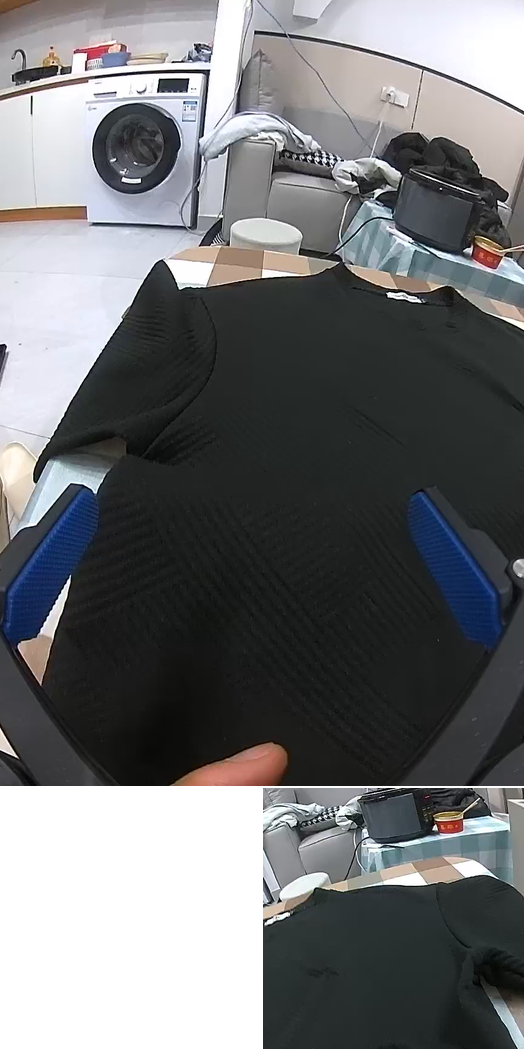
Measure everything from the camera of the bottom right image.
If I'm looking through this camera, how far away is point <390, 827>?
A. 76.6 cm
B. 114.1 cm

B

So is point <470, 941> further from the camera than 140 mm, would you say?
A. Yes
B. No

A

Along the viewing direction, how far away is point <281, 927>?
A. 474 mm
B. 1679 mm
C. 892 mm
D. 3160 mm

A

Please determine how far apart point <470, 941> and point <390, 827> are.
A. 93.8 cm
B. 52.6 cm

A

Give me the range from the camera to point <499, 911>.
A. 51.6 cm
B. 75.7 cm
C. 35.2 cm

C

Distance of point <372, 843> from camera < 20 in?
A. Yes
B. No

B

